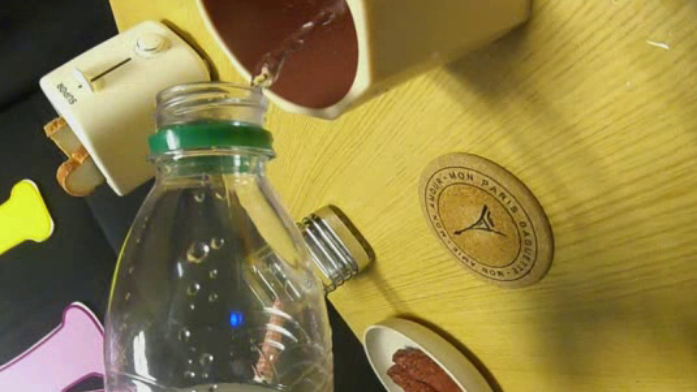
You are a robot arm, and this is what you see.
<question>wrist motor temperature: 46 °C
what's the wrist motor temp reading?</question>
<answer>46 °C</answer>
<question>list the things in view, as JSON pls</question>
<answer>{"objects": ["clear plastic bottle", "cream cup", "toaster", "bread slices", "round cork coaster", "metal spring-like coil", "small dish with reddish-brown food", "yellow gripper finger", "pink gripper finger", "wooden tabletop"]}</answer>
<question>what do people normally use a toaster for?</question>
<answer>Toasting bread</answer>
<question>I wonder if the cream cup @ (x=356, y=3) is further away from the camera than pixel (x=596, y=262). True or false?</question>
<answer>False.</answer>
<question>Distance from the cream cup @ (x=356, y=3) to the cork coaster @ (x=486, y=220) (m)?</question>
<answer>0.193</answer>
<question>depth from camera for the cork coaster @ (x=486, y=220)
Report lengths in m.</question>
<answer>0.257</answer>
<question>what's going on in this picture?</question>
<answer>Liquid is being poured from a cream-coloured container into a clear plastic bottle above a wooden tabletop, with other kitchen items around.</answer>
